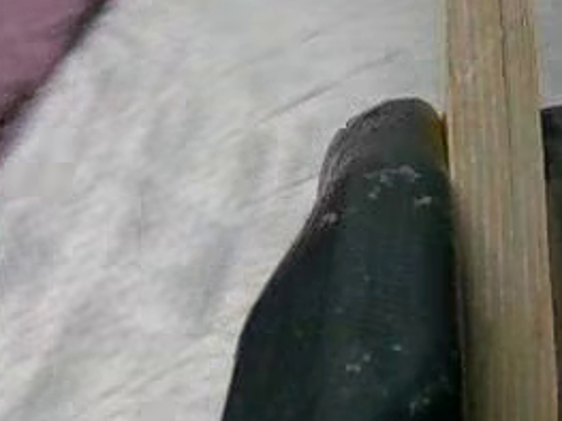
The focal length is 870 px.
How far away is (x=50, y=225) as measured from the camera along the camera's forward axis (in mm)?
717

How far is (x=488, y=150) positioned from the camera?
2.88 inches

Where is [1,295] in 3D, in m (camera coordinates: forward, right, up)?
(0.662, -0.193, -0.057)

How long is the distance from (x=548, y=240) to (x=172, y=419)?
20.20 inches

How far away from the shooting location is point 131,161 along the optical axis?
0.771 m

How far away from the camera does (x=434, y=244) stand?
68mm

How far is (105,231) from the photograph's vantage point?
2.306 ft

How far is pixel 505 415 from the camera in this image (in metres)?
0.068

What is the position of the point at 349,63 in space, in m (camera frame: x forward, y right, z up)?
(0.866, 0.068, 0.148)

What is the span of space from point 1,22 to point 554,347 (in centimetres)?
95.2

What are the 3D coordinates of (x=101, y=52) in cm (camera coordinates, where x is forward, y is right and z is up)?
(92.0, -18.3, 16.4)

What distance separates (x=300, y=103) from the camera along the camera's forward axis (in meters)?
0.815

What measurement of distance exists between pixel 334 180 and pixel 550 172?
0.065ft

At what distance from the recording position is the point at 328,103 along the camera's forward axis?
0.810 meters

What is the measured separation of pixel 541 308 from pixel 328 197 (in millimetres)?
21

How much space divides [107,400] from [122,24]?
1.645 ft

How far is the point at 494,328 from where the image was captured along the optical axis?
6.9 centimetres

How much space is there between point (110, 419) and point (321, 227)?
20.45 inches
